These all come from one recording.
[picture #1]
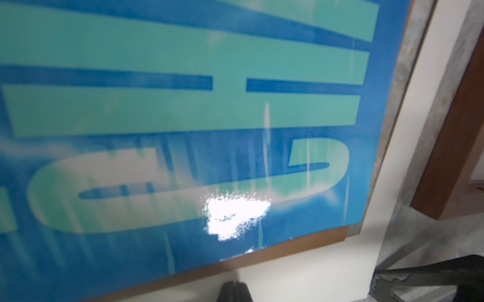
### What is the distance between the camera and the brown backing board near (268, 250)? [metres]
It's about 0.085 m away.

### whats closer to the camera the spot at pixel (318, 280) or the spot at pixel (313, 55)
The spot at pixel (313, 55).

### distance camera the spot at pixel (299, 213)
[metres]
Roughly 0.087 m.

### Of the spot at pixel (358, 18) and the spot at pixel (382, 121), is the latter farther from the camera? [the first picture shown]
Yes

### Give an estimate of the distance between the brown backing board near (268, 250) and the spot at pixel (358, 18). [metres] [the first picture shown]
I'd say 0.081 m.

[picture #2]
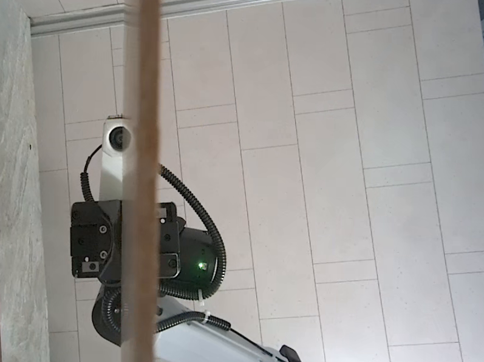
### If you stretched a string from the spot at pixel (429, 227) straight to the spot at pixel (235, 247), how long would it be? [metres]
0.378 m

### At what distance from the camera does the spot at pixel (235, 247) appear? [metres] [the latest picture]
0.889 m or so.

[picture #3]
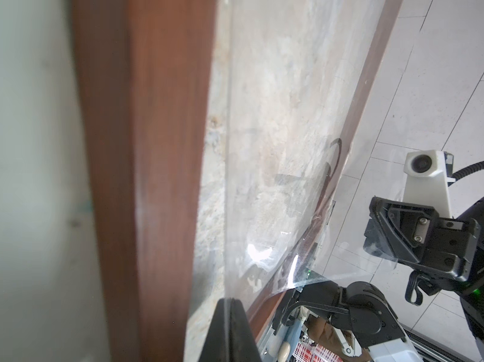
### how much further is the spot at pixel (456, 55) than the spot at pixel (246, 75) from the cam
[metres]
The gap is 0.374 m.

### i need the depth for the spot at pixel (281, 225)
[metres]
It's 0.172 m away.

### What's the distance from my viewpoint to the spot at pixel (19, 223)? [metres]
It's roughly 0.030 m from the lens.

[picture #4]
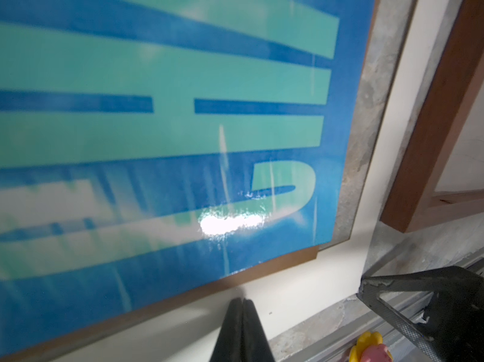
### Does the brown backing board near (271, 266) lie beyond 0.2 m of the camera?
No

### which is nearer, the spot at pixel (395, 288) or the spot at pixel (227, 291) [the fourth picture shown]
That's the spot at pixel (227, 291).

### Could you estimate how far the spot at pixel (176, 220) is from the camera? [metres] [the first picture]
Somewhere near 0.064 m.

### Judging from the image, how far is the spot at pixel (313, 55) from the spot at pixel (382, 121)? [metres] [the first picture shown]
They're about 0.046 m apart.

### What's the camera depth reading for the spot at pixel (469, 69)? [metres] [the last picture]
Looks like 0.097 m.

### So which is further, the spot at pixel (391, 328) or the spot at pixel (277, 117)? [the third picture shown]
The spot at pixel (391, 328) lies farther out.

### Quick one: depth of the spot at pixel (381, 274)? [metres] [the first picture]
I'd say 0.141 m.

